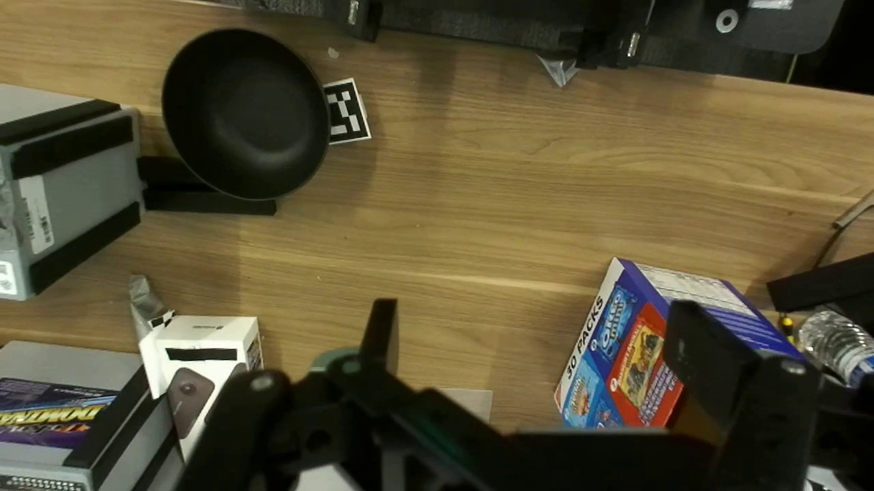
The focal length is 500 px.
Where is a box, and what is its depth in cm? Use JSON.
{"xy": [205, 348], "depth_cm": 64.6}
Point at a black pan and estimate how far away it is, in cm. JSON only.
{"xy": [244, 104], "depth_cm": 56.9}
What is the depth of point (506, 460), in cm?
7.8
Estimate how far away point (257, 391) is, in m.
0.103
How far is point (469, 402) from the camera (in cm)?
76.0
